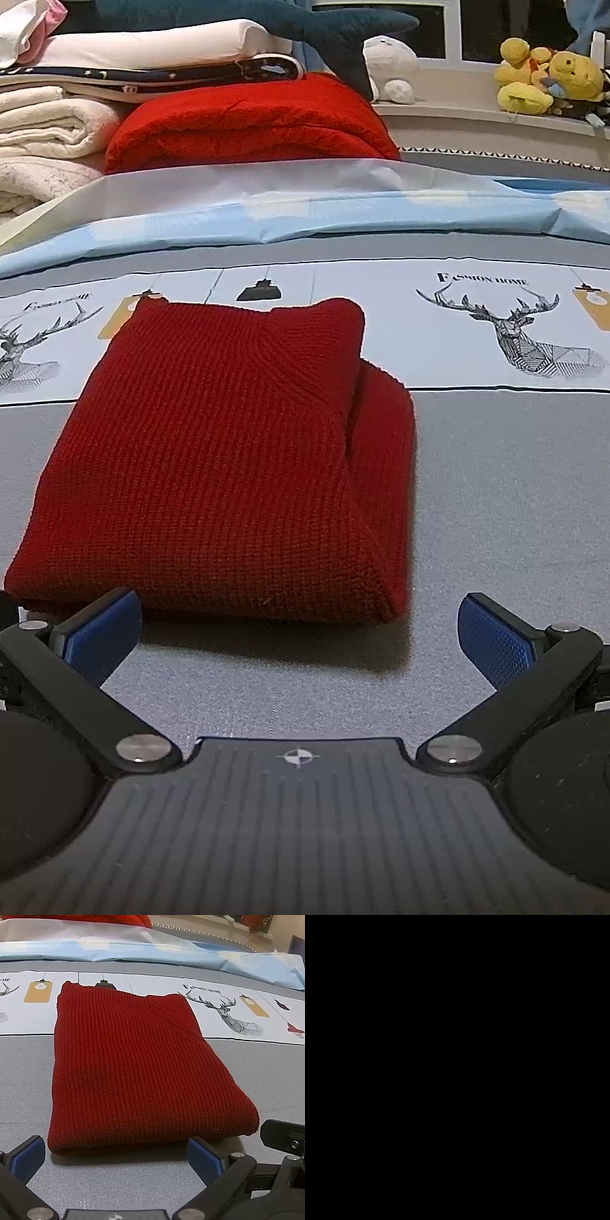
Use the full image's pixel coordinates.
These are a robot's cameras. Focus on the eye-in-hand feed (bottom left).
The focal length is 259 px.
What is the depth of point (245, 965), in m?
0.927
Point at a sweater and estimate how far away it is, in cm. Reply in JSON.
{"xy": [142, 1075], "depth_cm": 30.6}
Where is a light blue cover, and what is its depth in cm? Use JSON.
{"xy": [111, 951], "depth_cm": 85.3}
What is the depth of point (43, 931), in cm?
83.2
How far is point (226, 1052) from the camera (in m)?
0.501
